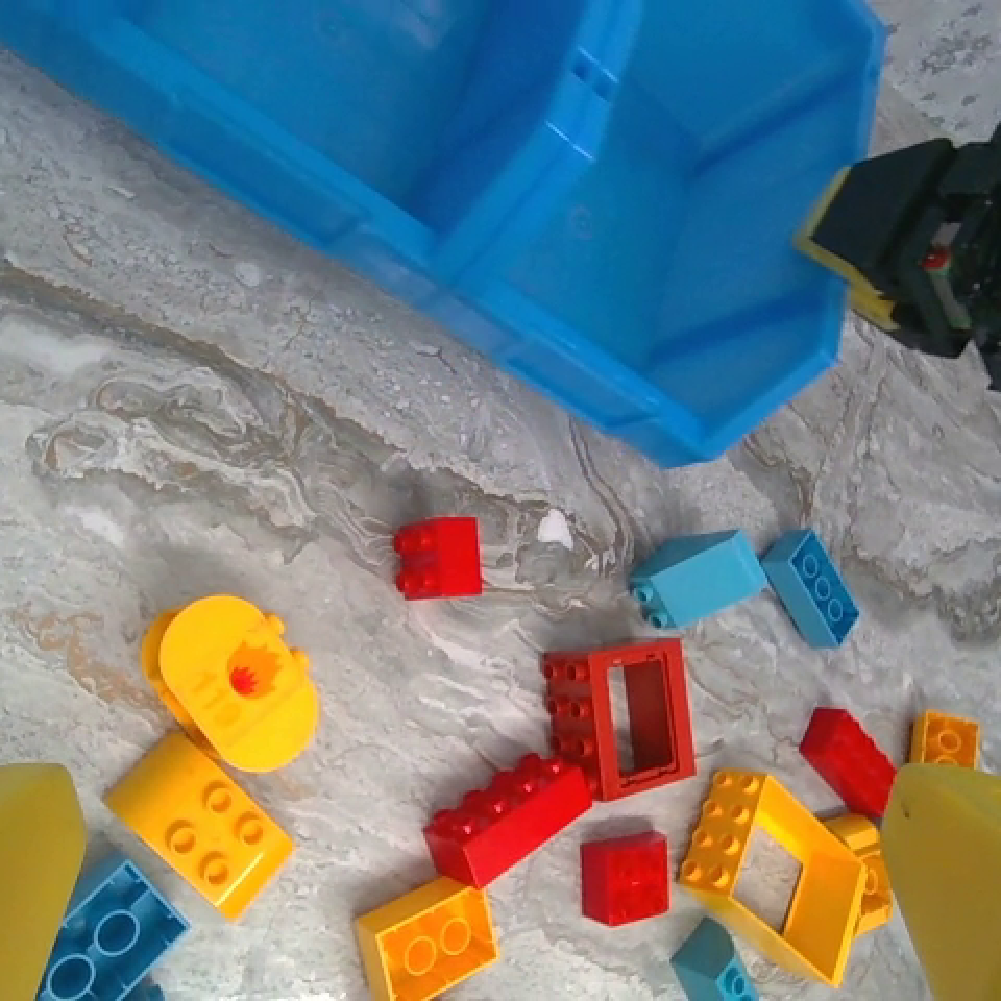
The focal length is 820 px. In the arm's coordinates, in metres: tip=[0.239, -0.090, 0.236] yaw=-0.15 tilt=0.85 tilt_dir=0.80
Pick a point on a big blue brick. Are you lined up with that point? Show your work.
Big blue brick: at (705, 964)
Spot straight below the gripper: (121, 721)
Gap right in the picture ≈ 0.265 m
Gap up in the picture ≈ -0.119 m
Picture right, in the arm's axes = (cos(yaw), sin(yaw)) = (cos(-0.15), sin(-0.15)) = (0.989, -0.149)
Picture up, in the arm's axes = (-sin(yaw), cos(yaw)) = (0.149, 0.989)
Move = gap right × picture right + gap up × picture up = 0.265 × (0.989, -0.149) + (-0.119) × (0.149, 0.989) = (0.244, -0.157) m
Target = tip + move = (0.239, -0.090) + (0.244, -0.157) = (0.483, -0.247) m
Length of the move = √(0.244² + (-0.157)²) = 0.290 m
Lined up (within 0.02 m)? 0.290 ≥ 0.02, so no
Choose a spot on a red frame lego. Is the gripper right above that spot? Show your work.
Red frame lego: at (655, 666)
Spot straight below the gripper: (121, 721)
Gap right in the picture ≈ 0.229 m
Gap up in the picture ≈ 0.019 m
Picture right, in the arm's axes = (cos(yaw), sin(yaw)) = (cos(-0.15), sin(-0.15)) = (0.989, -0.149)
Picture up, in the arm's axes = (-sin(yaw), cos(yaw)) = (0.149, 0.989)
Move = gap right × picture right + gap up × picture up = 0.229 × (0.989, -0.149) + 0.019 × (0.149, 0.989) = (0.229, -0.015) m
Target = tip + move = (0.239, -0.090) + (0.229, -0.015) = (0.468, -0.105) m
Length of the move = √(0.229² + (-0.015)²) = 0.229 m
Lined up (within 0.02 m)? 0.229 ≥ 0.02, so no
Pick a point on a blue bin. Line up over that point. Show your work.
Blue bin: at (664, 155)
Spot straight below the gripper: (121, 721)
Gap right in the picture ≈ 0.259 m
Gap up in the picture ≈ 0.302 m
Picture right, in the arm's axes = (cos(yaw), sin(yaw)) = (cos(-0.15), sin(-0.15)) = (0.989, -0.149)
Picture up, in the arm's axes = (-sin(yaw), cos(yaw)) = (0.149, 0.989)
Move = gap right × picture right + gap up × picture up = 0.259 × (0.989, -0.149) + 0.302 × (0.149, 0.989) = (0.301, 0.260) m
Target = tip + move = (0.239, -0.090) + (0.301, 0.260) = (0.540, 0.170) m
Length of the move = √(0.301² + 0.260²) = 0.398 m
Already lined up (within 0.02 m)? 0.398 ≥ 0.02, so no
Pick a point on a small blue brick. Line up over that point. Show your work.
Small blue brick: at (803, 574)
Spot straight below the gripper: (121, 721)
Gap right in the picture ≈ 0.347 m
Gap up in the picture ≈ 0.070 m
Picture right, in the arm's axes = (cos(yaw), sin(yaw)) = (cos(-0.15), sin(-0.15)) = (0.989, -0.149)
Picture up, in the arm's axes = (-sin(yaw), cos(yaw)) = (0.149, 0.989)
Move = gap right × picture right + gap up × picture up = 0.347 × (0.989, -0.149) + 0.070 × (0.149, 0.989) = (0.354, 0.018) m
Target = tip + move = (0.239, -0.090) + (0.354, 0.018) = (0.593, -0.072) m
Length of the move = √(0.354² + 0.018²) = 0.354 m
Already lined up (within 0.02 m)? 0.354 ≥ 0.02, so no
